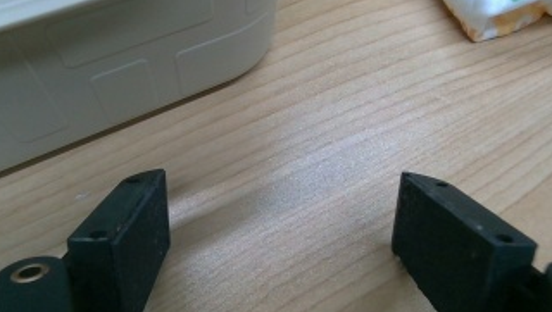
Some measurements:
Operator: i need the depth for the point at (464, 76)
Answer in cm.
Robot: approx. 14.8cm
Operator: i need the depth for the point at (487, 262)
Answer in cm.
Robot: approx. 6.6cm
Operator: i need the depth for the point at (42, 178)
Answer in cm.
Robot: approx. 11.3cm
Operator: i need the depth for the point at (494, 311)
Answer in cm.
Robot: approx. 6.7cm
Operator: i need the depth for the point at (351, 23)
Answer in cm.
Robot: approx. 15.9cm
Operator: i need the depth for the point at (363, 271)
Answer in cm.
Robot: approx. 10.6cm
